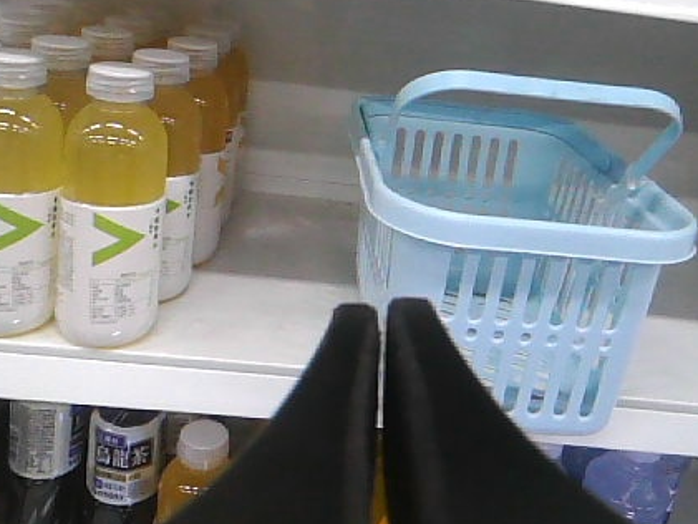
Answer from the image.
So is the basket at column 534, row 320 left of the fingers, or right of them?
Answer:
Right
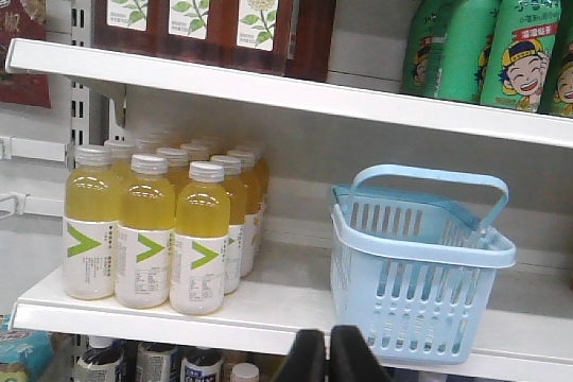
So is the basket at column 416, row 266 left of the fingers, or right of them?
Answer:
Right
